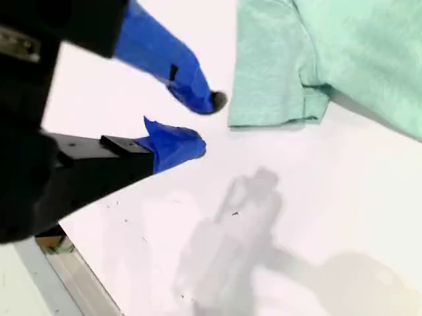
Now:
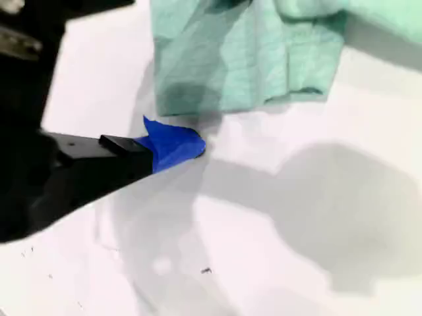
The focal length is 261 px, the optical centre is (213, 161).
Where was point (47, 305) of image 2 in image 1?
[108, 256]
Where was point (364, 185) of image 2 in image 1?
[317, 175]
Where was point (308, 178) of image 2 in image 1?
[292, 170]
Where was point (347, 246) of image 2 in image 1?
[307, 203]
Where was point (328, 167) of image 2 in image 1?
[302, 165]
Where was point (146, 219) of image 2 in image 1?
[199, 192]
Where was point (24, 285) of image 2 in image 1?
[91, 242]
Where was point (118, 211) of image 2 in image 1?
[180, 188]
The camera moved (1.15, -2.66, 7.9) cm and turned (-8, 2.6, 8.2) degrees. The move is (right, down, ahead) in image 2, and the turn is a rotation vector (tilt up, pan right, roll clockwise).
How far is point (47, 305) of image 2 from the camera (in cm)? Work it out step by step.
In image 1: (108, 256)
Lens distortion: small
Corrected for the turn = (108, 256) rotated by (8, -2.6, -8.2) degrees = (111, 232)
Parallax in y = 232 - 305 = -73 px
Pixels from centre = 232 - 161 = 71 px
Depth = (focal length * move down - pixels from centre * move ahead) / parallax = (261 * (-2.66) - 71 * 7.9) / (-73) = (-694.26 - 560.9) / (-73) = -1255.16 / (-73) = 17.2 cm
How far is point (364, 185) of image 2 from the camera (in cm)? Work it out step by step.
In image 1: (317, 175)
Lens distortion: small
Corrected for the turn = (317, 175) rotated by (8, -2.6, -8.2) degrees = (302, 125)
Parallax in x = 302 - 364 = -62 px
Pixels from centre = 302 - 213 = 89 px
Depth = (focal length * move right - pixels from centre * move ahead) / parallax = (261 * 1.15 - 89 * 7.9) / (-62) = (300.15 - 703.1) / (-62) = -402.95 / (-62) = 6.5 cm
